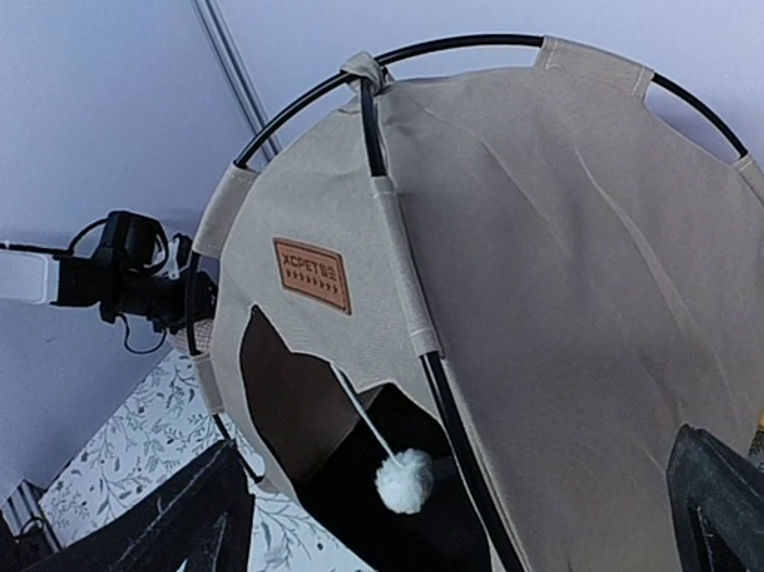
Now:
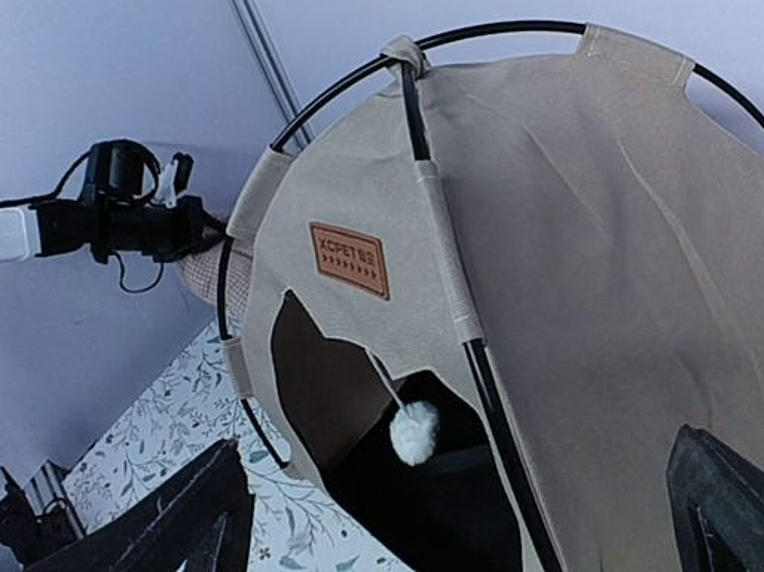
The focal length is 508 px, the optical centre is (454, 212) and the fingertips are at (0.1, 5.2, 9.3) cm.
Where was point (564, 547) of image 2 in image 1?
[529, 553]
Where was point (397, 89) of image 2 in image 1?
[356, 105]
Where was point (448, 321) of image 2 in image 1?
[406, 334]
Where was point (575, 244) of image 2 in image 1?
[534, 254]
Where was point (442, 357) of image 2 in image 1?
[402, 369]
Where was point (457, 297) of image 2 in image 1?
[413, 311]
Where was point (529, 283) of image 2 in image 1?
[487, 294]
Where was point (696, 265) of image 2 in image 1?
[657, 271]
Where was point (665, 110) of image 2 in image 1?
[623, 120]
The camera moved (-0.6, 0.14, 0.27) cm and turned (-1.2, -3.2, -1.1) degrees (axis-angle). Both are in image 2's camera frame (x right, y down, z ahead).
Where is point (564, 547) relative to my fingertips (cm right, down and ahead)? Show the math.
Match in image 1: (529, 553)
Lens distortion: too large to triangulate
Estimated depth ≈ 14.8 cm
Right of the camera ≈ 3.9 cm
Down from the camera ≈ 11.7 cm
From the fingertips = (right, down, depth) - fingertips = (3.9, 11.7, 14.8) - (0.1, 5.2, 9.3) = (3.8, 6.5, 5.5) cm
Would closing now pinch that exact spot? no
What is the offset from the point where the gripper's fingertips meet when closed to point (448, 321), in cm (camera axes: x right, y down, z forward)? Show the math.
Match in image 1: (406, 334)
Lens distortion: small
Corrected for the turn = (406, 334) rotated by (1.2, 3.2, 1.1) degrees = (432, 322)
Disparity in x = 432 - 448 = -16 px
Pixels from centre = 432 - 454 = -22 px
Depth = (focal length * move right - pixels from centre * move ahead) / disparity = (508 * (-0.6) - (-22) * 0.27) / (-16) = (-304.8 - (-5.94)) / (-16) = -298.86 / (-16) = 18.7 cm
Right of the camera = (x - centre x) * depth / focal length = (448 - 454) * 18.7 / 508 = -0.2 cm
Down from the camera = (y - centre y) * depth / focal length = (321 - 212) * 18.7 / 508 = 4.0 cm
From the fingertips = (right, down, depth) - fingertips = (-0.2, 4.0, 18.7) - (0.1, 5.2, 9.3) = (-0.3, -1.2, 9.4) cm
Would closing now pinch that exact spot? no
